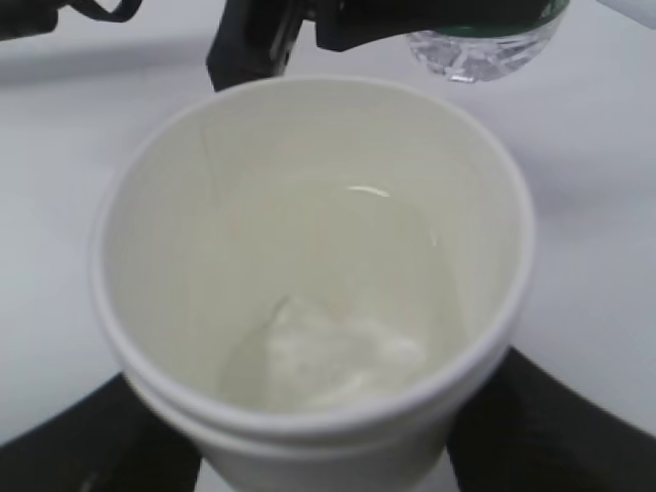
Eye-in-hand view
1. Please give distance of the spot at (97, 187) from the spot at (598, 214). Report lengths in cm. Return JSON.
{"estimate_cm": 28.2}
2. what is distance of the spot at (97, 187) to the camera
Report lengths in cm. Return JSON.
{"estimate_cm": 30.1}
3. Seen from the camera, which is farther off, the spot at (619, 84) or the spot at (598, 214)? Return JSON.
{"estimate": "spot at (619, 84)"}
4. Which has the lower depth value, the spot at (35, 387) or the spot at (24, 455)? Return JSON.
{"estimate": "spot at (24, 455)"}
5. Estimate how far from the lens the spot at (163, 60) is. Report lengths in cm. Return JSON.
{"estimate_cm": 43.9}
